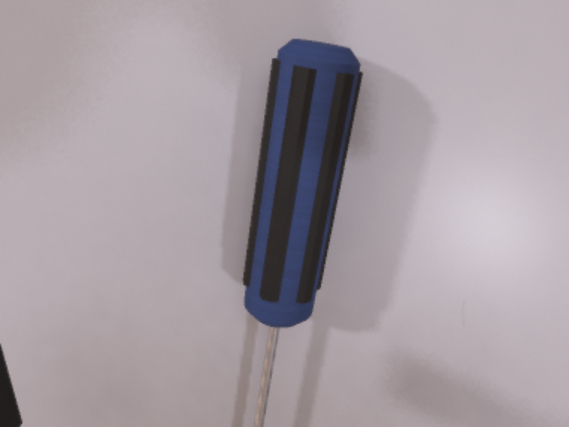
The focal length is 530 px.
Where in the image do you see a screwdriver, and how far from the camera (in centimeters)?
(296, 196), 13.0 centimeters

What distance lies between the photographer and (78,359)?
17.0 cm

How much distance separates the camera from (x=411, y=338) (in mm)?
170

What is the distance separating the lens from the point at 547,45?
0.453ft

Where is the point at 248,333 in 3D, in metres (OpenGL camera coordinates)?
(-0.011, -0.038, -0.168)

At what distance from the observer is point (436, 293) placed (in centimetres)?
16.4

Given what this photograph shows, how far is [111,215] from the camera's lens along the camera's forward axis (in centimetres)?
15.3

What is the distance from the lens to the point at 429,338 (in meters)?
0.17

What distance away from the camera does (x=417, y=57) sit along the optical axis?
139mm

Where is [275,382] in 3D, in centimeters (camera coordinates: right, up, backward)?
(-0.3, -5.6, -17.5)

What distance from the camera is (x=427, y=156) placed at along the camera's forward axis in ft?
0.49
